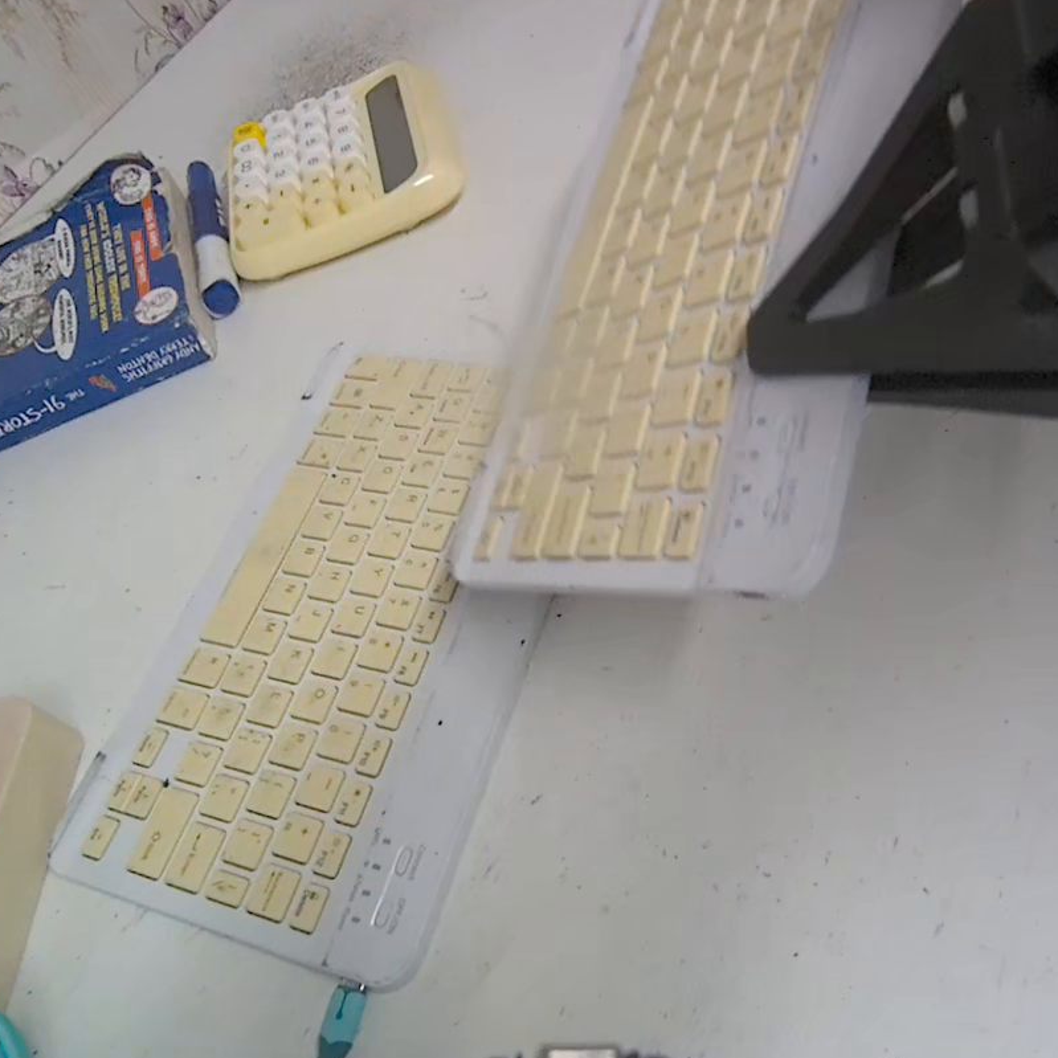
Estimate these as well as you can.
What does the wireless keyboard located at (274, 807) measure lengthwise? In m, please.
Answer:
It's about 0.237 m long.
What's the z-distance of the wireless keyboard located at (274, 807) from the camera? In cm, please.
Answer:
About 31.0 cm.
